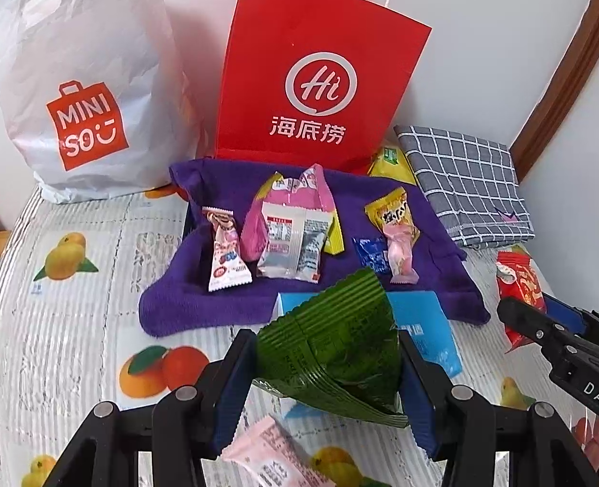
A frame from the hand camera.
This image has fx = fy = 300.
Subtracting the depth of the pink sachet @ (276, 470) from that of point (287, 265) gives 12.8 cm.
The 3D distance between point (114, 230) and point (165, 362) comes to 17.0 cm.
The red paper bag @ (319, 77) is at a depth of 30.0 cm.
